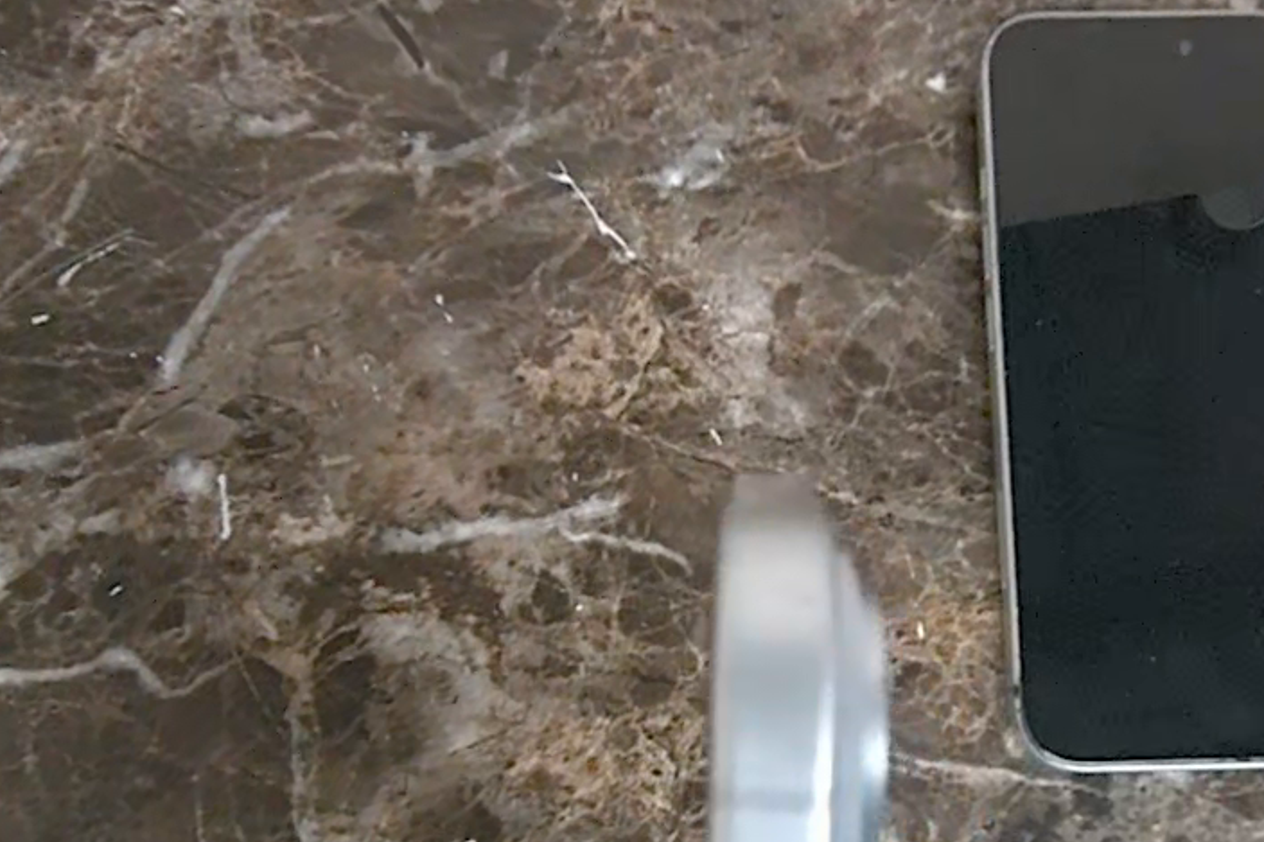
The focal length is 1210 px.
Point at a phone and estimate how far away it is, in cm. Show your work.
Pixel: (1160, 196)
Edges: (1141, 13), (1199, 765)
Apparent size = √((1199 - 1141)² + (765 - 13)²) = 754 px
Real size ≈ 14.6 cm
Depth = focal length × real size / apparent size = 1210 × 14.6 / 754 = 23.4 cm
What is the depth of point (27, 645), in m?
0.233
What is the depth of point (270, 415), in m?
0.242
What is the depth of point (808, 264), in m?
0.253
